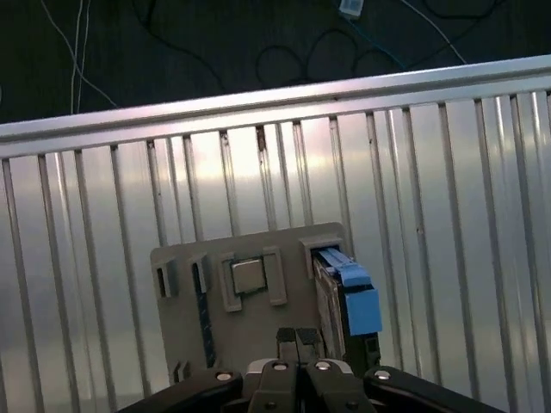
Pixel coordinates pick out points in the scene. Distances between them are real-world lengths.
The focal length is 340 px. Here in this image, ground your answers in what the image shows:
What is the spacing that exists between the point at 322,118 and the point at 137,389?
1.171ft

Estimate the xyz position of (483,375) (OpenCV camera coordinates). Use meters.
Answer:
(0.231, 0.181, 0.371)

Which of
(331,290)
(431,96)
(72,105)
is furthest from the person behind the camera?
(72,105)

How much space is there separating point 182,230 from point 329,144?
18.4 cm

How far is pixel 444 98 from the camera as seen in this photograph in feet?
1.204

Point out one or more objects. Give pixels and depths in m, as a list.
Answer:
- silver-grey metal disk [344, 293]: 0.212 m
- matt grey plastic tray [250, 330]: 0.361 m

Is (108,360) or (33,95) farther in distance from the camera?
(33,95)

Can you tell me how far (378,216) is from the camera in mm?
372

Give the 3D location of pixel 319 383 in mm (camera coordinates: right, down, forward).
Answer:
(14, 54, 107)

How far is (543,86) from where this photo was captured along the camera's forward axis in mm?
366

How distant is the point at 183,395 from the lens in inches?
3.95

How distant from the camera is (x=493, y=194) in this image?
369mm

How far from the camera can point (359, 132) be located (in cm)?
36.8

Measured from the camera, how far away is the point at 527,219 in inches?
14.75

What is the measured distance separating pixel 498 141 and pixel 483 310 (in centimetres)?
18.6

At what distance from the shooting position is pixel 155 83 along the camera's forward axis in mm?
1208

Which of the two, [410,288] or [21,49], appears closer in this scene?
[410,288]

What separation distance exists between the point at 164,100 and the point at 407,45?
0.893 metres
